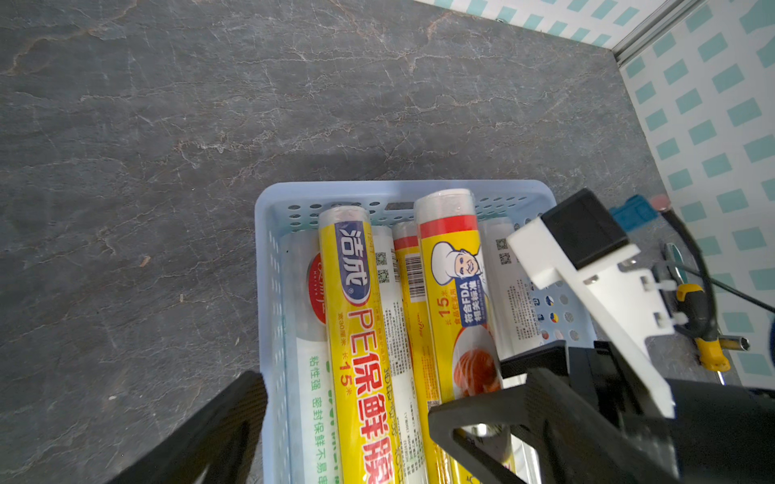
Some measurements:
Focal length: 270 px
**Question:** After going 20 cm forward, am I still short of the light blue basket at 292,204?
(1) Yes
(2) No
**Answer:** 2

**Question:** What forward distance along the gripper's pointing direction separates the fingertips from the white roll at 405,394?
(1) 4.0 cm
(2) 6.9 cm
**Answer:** 2

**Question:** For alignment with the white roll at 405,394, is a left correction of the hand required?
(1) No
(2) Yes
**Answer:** 1

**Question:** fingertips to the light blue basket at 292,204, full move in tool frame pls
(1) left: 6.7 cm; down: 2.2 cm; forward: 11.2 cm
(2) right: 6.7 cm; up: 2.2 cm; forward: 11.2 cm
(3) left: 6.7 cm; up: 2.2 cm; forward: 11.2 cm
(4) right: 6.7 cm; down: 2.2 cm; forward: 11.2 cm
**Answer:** 3

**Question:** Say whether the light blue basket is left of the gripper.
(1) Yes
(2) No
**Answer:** 1

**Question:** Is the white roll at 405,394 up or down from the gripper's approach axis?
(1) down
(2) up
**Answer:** 1

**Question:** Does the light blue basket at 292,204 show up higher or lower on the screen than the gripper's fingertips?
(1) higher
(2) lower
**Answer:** 1

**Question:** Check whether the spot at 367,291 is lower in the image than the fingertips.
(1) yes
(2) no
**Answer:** 2

